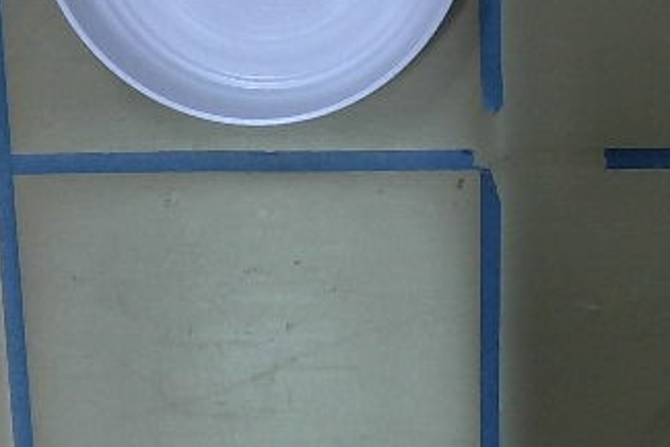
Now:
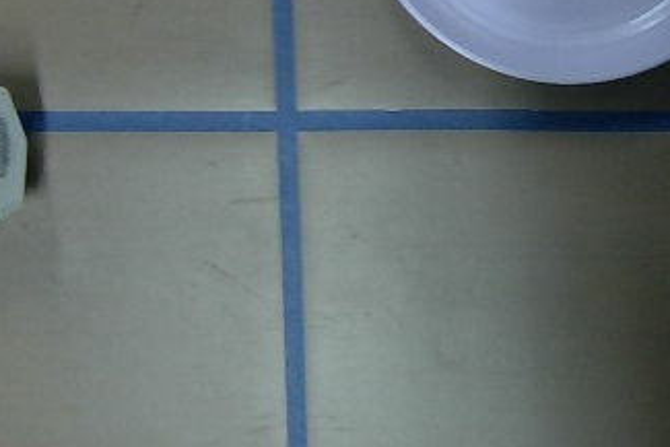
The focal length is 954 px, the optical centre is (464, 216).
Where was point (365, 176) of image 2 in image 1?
[82, 218]
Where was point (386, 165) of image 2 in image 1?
[102, 208]
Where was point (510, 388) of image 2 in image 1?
[237, 430]
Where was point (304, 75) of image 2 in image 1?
[17, 118]
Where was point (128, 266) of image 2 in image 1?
out of view
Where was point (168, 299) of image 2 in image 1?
out of view
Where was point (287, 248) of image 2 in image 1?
[7, 290]
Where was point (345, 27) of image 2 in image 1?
[54, 71]
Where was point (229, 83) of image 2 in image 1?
out of view
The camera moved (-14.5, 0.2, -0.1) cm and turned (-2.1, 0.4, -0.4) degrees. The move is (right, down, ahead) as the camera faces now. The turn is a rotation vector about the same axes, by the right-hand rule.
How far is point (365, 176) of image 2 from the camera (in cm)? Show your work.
In image 1: (82, 218)
Lens distortion: small
Without the rotation = (82, 218) rotated by (2.1, -0.4, 0.4) degrees = (74, 180)
Disparity in x = 74 - 365 = -291 px
Pixels from centre = 74 - 464 = -390 px
Depth = (focal length × move right - pixels from centre × move ahead) / disparity = (954 × (-14.5) - (-390) × (-0.1)) / (-291) = (-13833 - 39) / (-291) = -13872 / (-291) = 47.7 cm
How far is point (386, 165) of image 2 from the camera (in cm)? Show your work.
In image 1: (102, 208)
Lens distortion: small
Without the rotation = (102, 208) rotated by (2.1, -0.4, 0.4) degrees = (94, 170)
Disparity in x = 94 - 386 = -292 px
Pixels from centre = 94 - 464 = -370 px
Depth = (focal length × move right - pixels from centre × move ahead) / disparity = (954 × (-14.5) - (-370) × (-0.1)) / (-292) = (-13833 - 37) / (-292) = -13870 / (-292) = 47.5 cm
